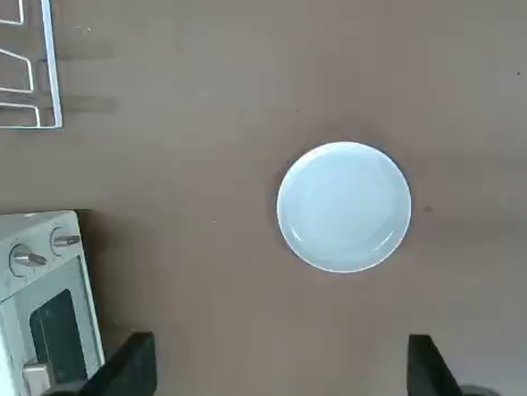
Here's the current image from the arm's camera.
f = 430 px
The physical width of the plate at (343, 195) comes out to 18.3 centimetres.
